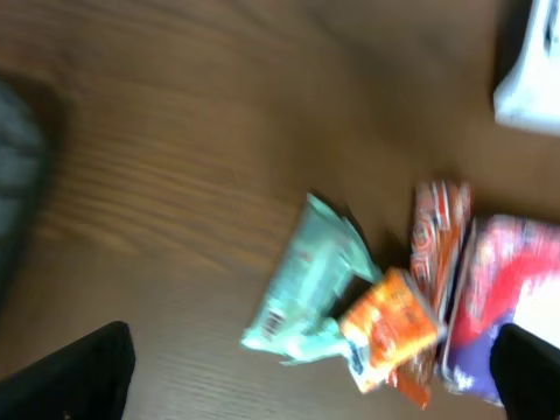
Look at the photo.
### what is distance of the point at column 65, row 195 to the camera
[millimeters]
322 mm

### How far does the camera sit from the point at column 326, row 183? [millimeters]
322 mm

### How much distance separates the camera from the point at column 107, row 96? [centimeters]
33.5 cm

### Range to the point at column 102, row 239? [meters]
0.316 m

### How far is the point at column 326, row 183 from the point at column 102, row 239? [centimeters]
18.8 cm

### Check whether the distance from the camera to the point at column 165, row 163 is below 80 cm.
yes

